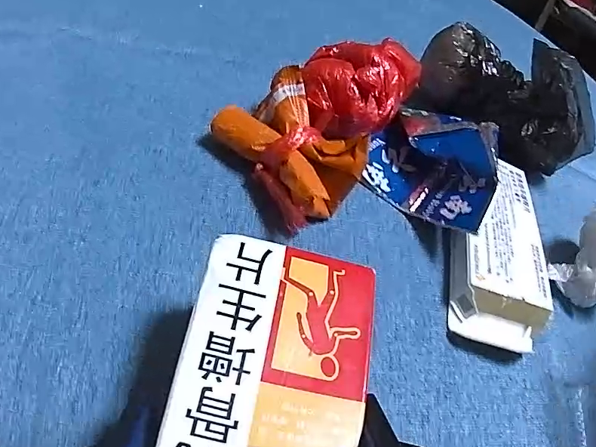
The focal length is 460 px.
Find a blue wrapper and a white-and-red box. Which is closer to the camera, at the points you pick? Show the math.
Blue wrapper: pixel (431, 165), depth ≈ 20.9 cm
White-and-red box: pixel (268, 397), depth ≈ 9.7 cm
Comparison: 9.7 < 20.9
Answer: white-and-red box
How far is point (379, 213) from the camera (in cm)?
20.2
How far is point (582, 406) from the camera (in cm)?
16.9
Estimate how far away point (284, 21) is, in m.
0.29
